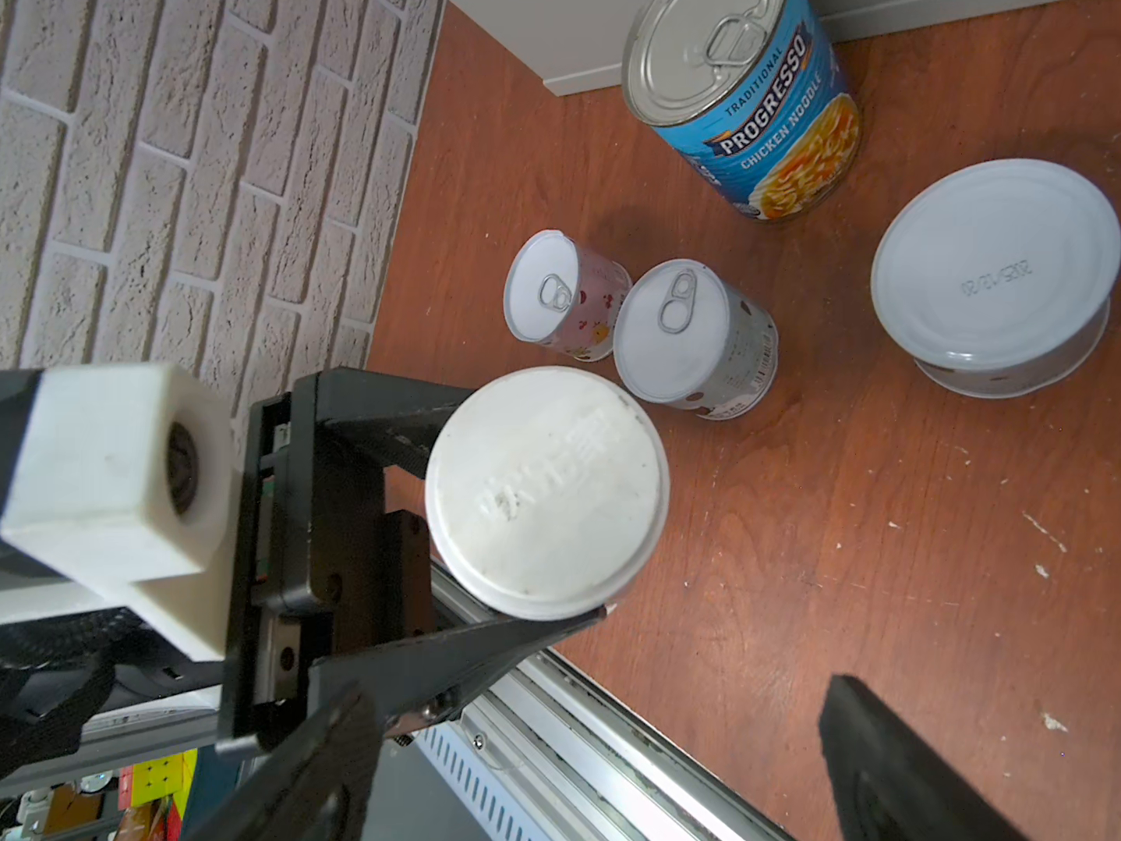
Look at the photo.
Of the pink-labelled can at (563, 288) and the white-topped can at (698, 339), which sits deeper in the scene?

The pink-labelled can is more distant.

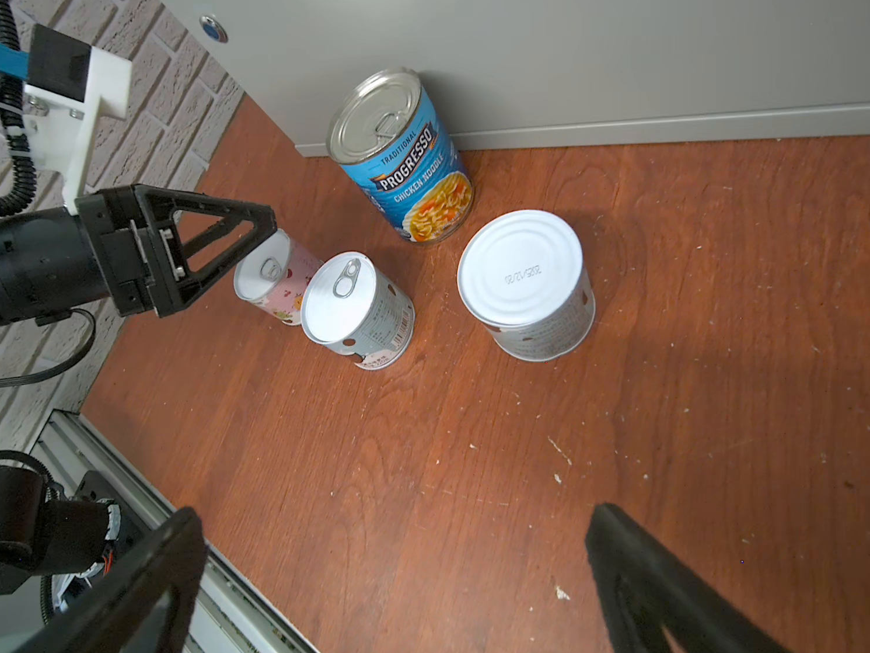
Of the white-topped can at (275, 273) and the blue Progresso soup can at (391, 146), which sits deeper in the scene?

The white-topped can is more distant.

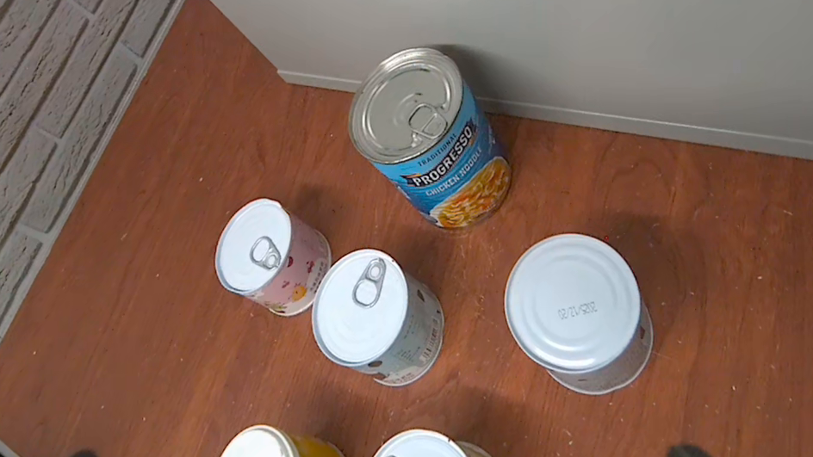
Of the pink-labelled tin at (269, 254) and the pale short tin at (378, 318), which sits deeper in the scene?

The pink-labelled tin is more distant.

